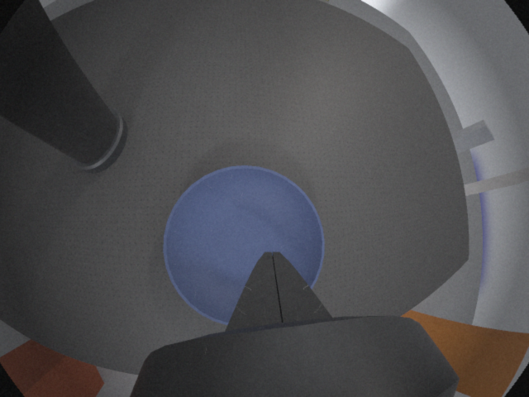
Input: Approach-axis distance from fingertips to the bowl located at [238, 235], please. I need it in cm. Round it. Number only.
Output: 9
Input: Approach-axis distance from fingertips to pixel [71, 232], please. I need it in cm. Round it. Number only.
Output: 4
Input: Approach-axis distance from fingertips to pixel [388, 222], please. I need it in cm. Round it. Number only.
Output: 14
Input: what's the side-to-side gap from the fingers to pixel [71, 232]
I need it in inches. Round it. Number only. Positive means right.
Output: -10
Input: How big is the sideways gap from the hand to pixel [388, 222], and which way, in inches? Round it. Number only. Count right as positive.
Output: +8
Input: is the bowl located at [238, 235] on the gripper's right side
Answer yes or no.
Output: no
